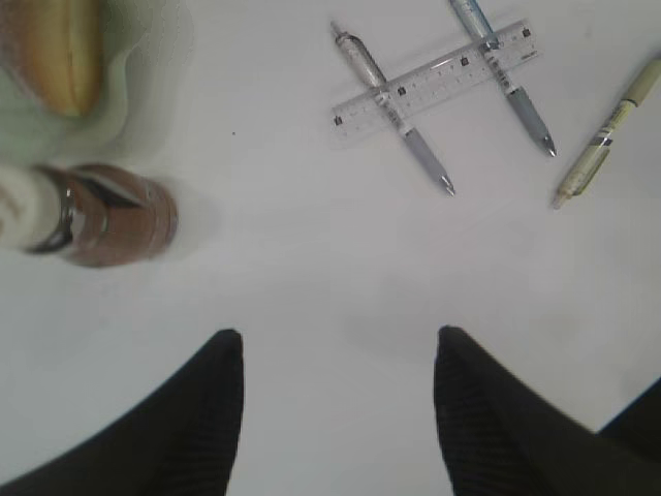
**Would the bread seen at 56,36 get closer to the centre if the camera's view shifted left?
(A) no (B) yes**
(B)

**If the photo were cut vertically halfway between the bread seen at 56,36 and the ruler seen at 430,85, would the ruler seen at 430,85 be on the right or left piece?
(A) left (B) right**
(B)

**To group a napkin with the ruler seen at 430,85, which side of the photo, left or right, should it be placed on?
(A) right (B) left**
(A)

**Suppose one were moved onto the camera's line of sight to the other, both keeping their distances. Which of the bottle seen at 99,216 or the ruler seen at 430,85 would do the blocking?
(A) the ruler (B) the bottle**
(B)

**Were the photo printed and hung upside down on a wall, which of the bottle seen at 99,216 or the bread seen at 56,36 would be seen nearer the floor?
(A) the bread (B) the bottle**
(A)

